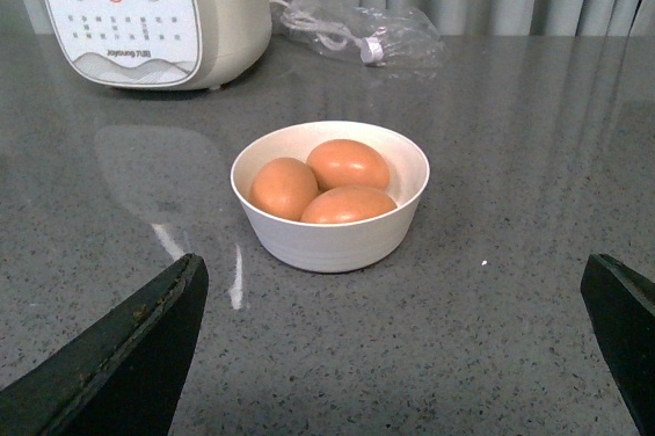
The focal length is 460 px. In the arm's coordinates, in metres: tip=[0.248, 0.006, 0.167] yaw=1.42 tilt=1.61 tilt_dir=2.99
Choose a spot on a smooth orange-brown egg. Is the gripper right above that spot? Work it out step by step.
Smooth orange-brown egg: pixel (349, 165)
Spot straight below the gripper: below the image
Gap right in the image ≈ -0.010 m
Gap up in the image ≈ 0.184 m
Image right, in the arm's axes = (cos(yaw), sin(yaw)) = (cos(1.42), sin(1.42)) = (0.150, 0.989)
Image up, in the arm's axes = (-sin(yaw), cos(yaw)) = (-0.989, 0.150)
Move = gap right · image right + gap up · image up = -0.010 · (0.150, 0.989) + 0.184 · (-0.989, 0.150) = (-0.183, 0.018) m
Target = tip + move = (0.248, 0.006) + (-0.183, 0.018) = (0.065, 0.024) m
Distance to move = √((-0.183)² + 0.018²) = 0.184 m
Lined up (within 0.02 m)? 0.184 ≥ 0.02, so no
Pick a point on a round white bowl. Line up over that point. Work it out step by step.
Round white bowl: pixel (329, 244)
Spot straight below the gripper: below the image
Gap right in the image ≈ -0.019 m
Gap up in the image ≈ 0.113 m
Image right, in the arm's axes = (cos(yaw), sin(yaw)) = (cos(1.42), sin(1.42)) = (0.150, 0.989)
Image up, in the arm's axes = (-sin(yaw), cos(yaw)) = (-0.989, 0.150)
Move = gap right · image right + gap up · image up = -0.019 · (0.150, 0.989) + 0.113 · (-0.989, 0.150) = (-0.115, -0.002) m
Target = tip + move = (0.248, 0.006) + (-0.115, -0.002) = (0.133, 0.004) m
Distance to move = √((-0.115)² + (-0.002)²) = 0.115 m
Already lined up (within 0.02 m)? 0.115 ≥ 0.02, so no
